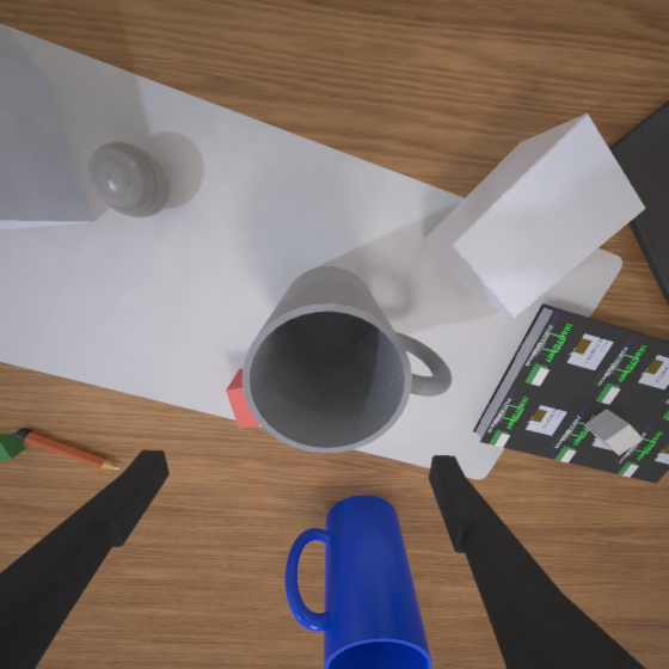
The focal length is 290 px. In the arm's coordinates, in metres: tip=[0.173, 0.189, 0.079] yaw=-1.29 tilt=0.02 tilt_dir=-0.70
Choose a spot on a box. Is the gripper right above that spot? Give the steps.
Box: pixel (536, 216)
Going straight down, the gripper lands at: (317, 324)
Gap right in the picture ≈ 0.117 m
Gap up in the picture ≈ 0.078 m
Picture right, in the arm's axes = (cos(yaw), sin(yaw)) = (cos(-1.29), sin(-1.29)) = (0.277, -0.961)
Picture up, in the arm's axes = (-sin(yaw), cos(yaw)) = (0.961, 0.277)
Move = gap right * picture right + gap up * picture up = 0.117 * (0.277, -0.961) + 0.078 * (0.961, 0.277) = (0.107, -0.091) m
New position = tip + move = (0.173, 0.189) + (0.107, -0.091) = (0.280, 0.098) m
Distance to move = sqrt(0.107^2 + (-0.091)^2) = 0.140 m
Lined up (within 0.02 m)? 0.140 >= 0.02, so no
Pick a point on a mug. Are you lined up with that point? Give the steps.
Mug: pixel (333, 366)
Going straight down, the gripper lands at: (317, 324)
Gap right in the picture ≈ 0.013 m
Gap up in the picture ≈ -0.024 m
Picture right, in the arm's axes = (cos(yaw), sin(yaw)) = (cos(-1.29), sin(-1.29)) = (0.277, -0.961)
Picture up, in the arm's axes = (-sin(yaw), cos(yaw)) = (0.961, 0.277)
Move = gap right * picture right + gap up * picture up = 0.013 * (0.277, -0.961) + (-0.024) * (0.961, 0.277) = (-0.019, -0.019) m
New position = tip + move = (0.173, 0.189) + (-0.019, -0.019) = (0.154, 0.170) m
Distance to move = sqrt((-0.019)^2 + (-0.019)^2) = 0.027 m
Lined up (within 0.02 m)? 0.027 >= 0.02, so no
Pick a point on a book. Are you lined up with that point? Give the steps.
Book: pixel (577, 388)
Going straight down, the gripper lands at: (317, 324)
Gap right in the picture ≈ 0.209 m
Gap up in the picture ≈ -0.047 m
Picture right, in the arm's axes = (cos(yaw), sin(yaw)) = (cos(-1.29), sin(-1.29)) = (0.277, -0.961)
Picture up, in the arm's axes = (-sin(yaw), cos(yaw)) = (0.961, 0.277)
Move = gap right * picture right + gap up * picture up = 0.209 * (0.277, -0.961) + (-0.047) * (0.961, 0.277) = (0.013, -0.214) m
New position = tip + move = (0.173, 0.189) + (0.013, -0.214) = (0.186, -0.025) m
Distance to move = sqrt(0.013^2 + (-0.214)^2) = 0.214 m
Lined up (within 0.02 m)? 0.214 >= 0.02, so no
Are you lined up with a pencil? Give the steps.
Pencil: pixel (63, 448)
Going straight down, the gripper lands at: (317, 324)
Gap right in the picture ≈ -0.222 m
Gap up in the picture ≈ -0.117 m
Picture right, in the arm's axes = (cos(yaw), sin(yaw)) = (cos(-1.29), sin(-1.29)) = (0.277, -0.961)
Picture up, in the arm's axes = (-sin(yaw), cos(yaw)) = (0.961, 0.277)
Move = gap right * picture right + gap up * picture up = -0.222 * (0.277, -0.961) + (-0.117) * (0.961, 0.277) = (-0.174, 0.181) m
New position = tip + move = (0.173, 0.189) + (-0.174, 0.181) = (-0.001, 0.370) m
Distance to move = sqrt((-0.174)^2 + 0.181^2) = 0.251 m
Lined up (within 0.02 m)? 0.251 >= 0.02, so no
